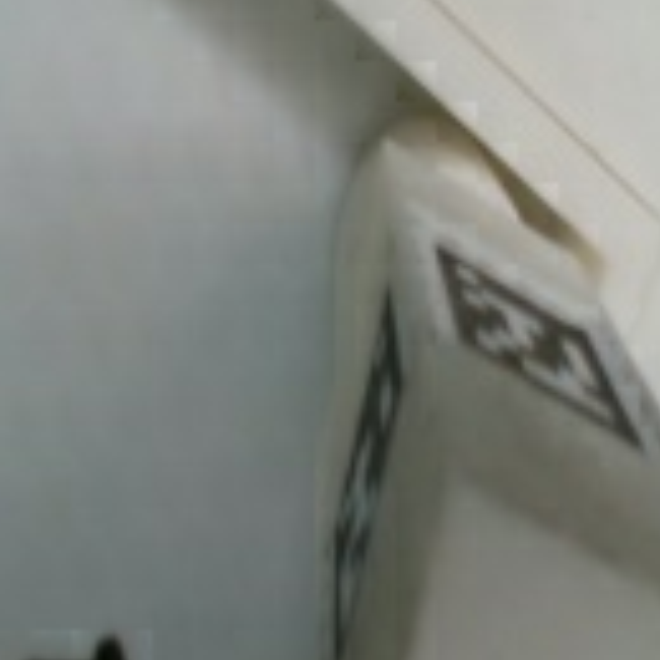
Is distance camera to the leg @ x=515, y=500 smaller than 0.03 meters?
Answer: No.
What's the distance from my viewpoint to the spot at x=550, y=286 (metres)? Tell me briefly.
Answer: The camera is 0.104 meters from the spot at x=550, y=286.
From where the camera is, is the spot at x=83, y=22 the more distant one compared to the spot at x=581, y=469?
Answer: Yes.
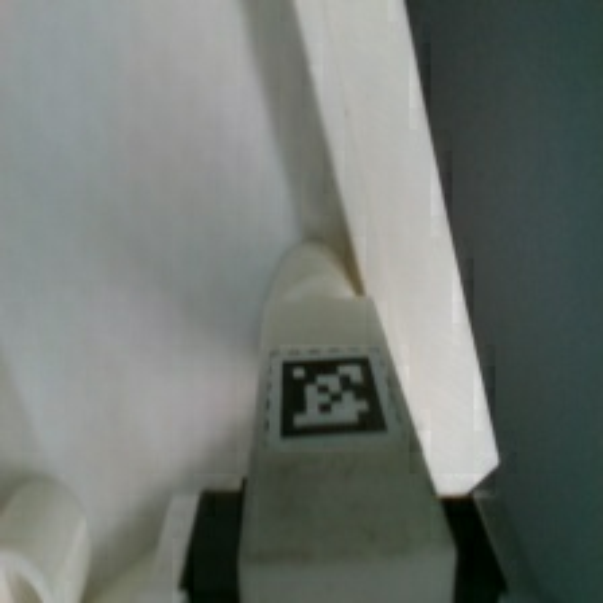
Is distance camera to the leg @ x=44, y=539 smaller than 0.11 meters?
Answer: No.
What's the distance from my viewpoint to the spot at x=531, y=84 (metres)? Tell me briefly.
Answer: The camera is 0.151 meters from the spot at x=531, y=84.
